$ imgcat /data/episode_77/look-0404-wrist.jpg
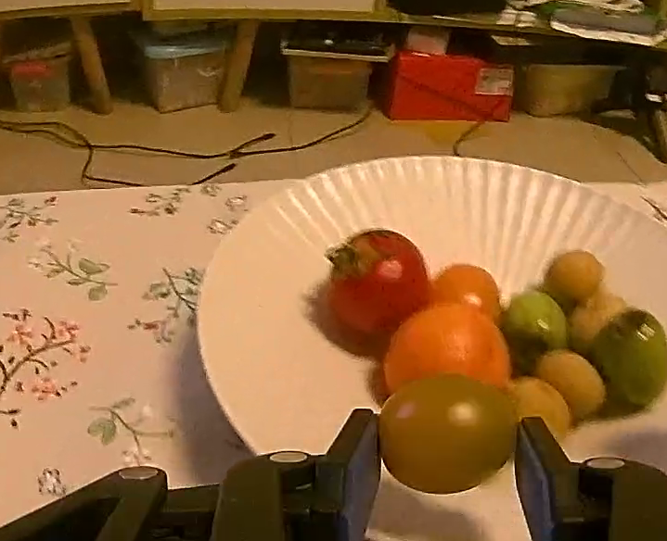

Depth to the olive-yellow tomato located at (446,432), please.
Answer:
around 5.6 inches
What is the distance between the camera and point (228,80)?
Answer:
around 45.0 inches
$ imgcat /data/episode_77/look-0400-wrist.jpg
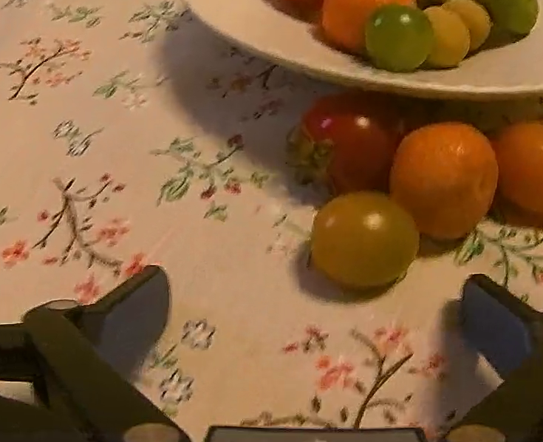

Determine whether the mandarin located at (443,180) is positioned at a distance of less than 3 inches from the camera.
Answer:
no
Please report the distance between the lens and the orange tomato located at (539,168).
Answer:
around 6.3 inches
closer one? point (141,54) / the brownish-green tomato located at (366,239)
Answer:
the brownish-green tomato located at (366,239)
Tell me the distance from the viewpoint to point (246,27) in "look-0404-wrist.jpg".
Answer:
around 42.6 inches
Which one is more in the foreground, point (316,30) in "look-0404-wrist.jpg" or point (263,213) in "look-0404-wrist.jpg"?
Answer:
point (263,213) in "look-0404-wrist.jpg"
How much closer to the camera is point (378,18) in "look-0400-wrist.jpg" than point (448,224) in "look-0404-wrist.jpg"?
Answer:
4.0 inches
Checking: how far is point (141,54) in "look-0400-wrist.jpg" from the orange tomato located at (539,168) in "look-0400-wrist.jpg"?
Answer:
around 7.3 inches
